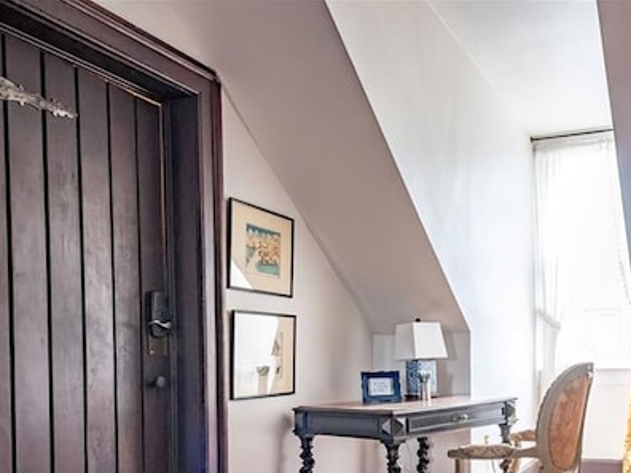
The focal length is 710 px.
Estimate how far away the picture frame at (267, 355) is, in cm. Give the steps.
Endpoints: (263, 312), (263, 397)
Actual size: about 36.8 cm
Size in the image = 397 - 312 = 85 px
Depth = focal length * actual size / size in the image = 710 * 36.8 / 85 = 307.4 cm
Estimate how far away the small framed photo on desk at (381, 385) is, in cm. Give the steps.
Endpoints: (360, 386), (400, 386)
Actual size: about 19.3 cm
Size in the image = 400 - 360 = 40 px
Depth = focal length * actual size / size in the image = 710 * 19.3 / 40 = 342.6 cm
